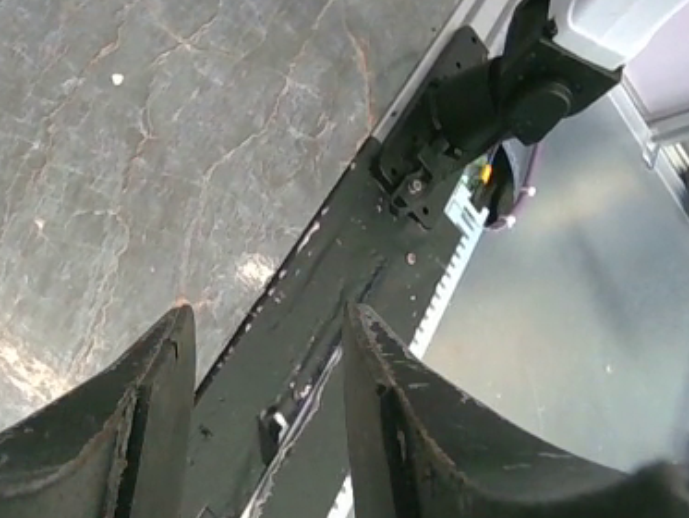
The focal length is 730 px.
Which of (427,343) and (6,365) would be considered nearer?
(6,365)

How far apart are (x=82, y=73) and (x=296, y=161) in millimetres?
154

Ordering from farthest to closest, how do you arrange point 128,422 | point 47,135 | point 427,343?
point 427,343 → point 47,135 → point 128,422

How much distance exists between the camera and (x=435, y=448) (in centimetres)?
7.9

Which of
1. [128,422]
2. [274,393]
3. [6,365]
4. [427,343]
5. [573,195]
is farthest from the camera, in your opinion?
[573,195]

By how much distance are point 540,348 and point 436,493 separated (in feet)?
1.943

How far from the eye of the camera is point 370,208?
52.0 centimetres

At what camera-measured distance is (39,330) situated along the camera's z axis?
0.345m

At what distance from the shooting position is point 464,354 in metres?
0.562

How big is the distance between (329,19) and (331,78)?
48 mm

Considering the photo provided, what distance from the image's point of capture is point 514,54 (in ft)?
1.600

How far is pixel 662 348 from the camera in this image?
0.784 meters

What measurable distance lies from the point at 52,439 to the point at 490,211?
0.566 metres

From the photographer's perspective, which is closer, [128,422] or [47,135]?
[128,422]

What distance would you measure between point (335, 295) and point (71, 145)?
19.6cm

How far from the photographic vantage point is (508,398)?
59.0cm

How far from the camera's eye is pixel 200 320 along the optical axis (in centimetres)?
40.9

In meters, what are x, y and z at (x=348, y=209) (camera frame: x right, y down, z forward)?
(0.002, -0.034, 0.505)

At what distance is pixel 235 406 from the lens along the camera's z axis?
1.362ft

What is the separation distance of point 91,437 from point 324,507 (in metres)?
0.389

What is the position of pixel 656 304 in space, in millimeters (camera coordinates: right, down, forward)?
(325, 46, 792)

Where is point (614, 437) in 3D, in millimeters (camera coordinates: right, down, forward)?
(242, 160, 686)

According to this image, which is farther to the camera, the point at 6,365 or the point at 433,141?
the point at 433,141
